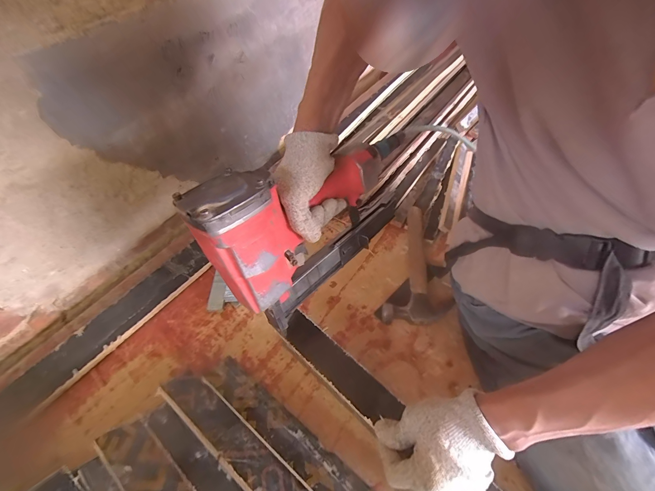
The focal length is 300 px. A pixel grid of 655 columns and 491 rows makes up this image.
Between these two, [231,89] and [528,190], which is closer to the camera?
[528,190]

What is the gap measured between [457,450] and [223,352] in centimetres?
35.6

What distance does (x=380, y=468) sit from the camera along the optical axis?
394 mm

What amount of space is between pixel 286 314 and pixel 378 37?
1.228 ft

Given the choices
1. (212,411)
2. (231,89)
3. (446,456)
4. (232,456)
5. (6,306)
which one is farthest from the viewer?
(231,89)

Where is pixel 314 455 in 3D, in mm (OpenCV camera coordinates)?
(-17, 265, 376)

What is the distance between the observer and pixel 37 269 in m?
0.470

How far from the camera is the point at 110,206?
0.519 m

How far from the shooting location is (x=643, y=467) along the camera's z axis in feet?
1.027

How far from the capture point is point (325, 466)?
36.9 centimetres

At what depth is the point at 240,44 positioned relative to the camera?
595 millimetres

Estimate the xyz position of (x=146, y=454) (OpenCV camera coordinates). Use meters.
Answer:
(-0.208, 0.241, 0.342)

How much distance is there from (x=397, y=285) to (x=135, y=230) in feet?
1.690

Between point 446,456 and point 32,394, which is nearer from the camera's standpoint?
point 446,456

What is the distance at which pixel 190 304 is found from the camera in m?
0.541

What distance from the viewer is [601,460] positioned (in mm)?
319

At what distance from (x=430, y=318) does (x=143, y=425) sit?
0.423 meters

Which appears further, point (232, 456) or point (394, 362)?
point (394, 362)

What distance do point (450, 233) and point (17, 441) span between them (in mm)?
757

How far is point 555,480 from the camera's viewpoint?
339 millimetres

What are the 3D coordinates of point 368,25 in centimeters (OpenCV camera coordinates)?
(4.9, -26.1, 35.2)

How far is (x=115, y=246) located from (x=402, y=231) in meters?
0.561

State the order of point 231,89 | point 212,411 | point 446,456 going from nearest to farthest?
point 446,456
point 212,411
point 231,89
